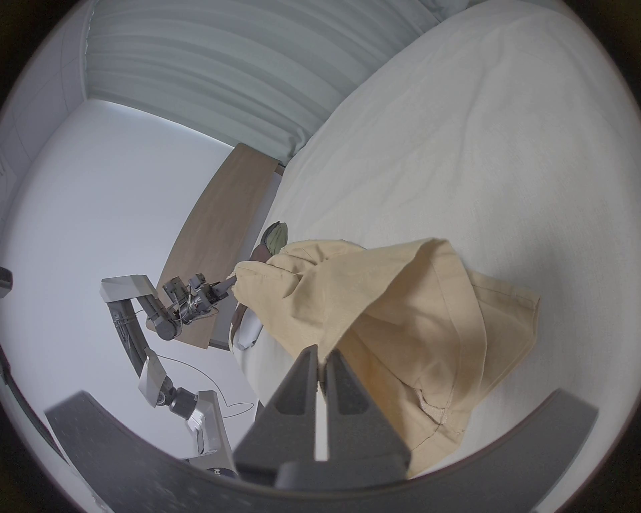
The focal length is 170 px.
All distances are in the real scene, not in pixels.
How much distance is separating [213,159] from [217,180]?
0.281 meters

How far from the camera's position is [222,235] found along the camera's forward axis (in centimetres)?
102.0

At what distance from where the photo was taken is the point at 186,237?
2.948 feet

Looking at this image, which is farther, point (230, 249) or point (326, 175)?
point (230, 249)

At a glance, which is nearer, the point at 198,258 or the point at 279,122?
the point at 198,258

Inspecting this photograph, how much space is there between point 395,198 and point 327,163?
41.2 cm

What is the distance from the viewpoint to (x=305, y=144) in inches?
47.25

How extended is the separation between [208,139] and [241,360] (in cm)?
163.9

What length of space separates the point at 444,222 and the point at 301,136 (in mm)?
1350

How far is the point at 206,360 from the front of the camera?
829 millimetres

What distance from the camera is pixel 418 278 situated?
13.8 centimetres

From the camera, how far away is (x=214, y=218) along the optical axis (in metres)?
1.010

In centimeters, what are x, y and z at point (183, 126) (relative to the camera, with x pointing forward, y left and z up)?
(101.7, 117.6, 112.2)

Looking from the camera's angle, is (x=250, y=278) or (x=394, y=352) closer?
(x=394, y=352)

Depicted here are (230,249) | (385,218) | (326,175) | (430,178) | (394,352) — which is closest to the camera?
(394,352)

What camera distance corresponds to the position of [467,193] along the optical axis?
0.456 feet

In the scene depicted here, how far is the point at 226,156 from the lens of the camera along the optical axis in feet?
3.976

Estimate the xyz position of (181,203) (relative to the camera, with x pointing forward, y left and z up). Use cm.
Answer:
(97.2, 95.5, 36.8)

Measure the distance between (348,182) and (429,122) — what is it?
0.208 metres

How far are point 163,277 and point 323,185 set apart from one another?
40.08 inches

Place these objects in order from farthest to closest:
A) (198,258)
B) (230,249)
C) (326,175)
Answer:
1. (230,249)
2. (198,258)
3. (326,175)

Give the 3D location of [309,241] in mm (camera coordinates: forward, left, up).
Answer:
(328, 19, 29)

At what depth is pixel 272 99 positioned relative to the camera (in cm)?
88.6
